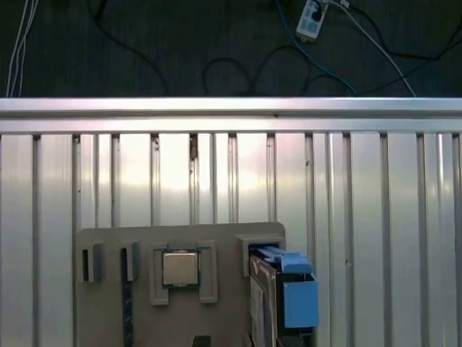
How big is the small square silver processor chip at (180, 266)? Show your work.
True size ≈ 3.4 cm
Edges: (180, 250), (180, 286)
Apparent size = 286 - 250 = 36 px
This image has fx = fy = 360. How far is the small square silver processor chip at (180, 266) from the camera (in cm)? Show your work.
Distance from the camera = focal length × true size / apparent size = 360 × 3.4 / 36 = 34.0 cm
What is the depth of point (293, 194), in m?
0.370
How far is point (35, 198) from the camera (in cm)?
36.3
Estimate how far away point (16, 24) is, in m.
1.202
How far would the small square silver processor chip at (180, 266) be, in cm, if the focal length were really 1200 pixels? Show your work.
Distance from the camera = focal length × true size / apparent size = 1200 × 3.4 / 36 = 113.3 cm
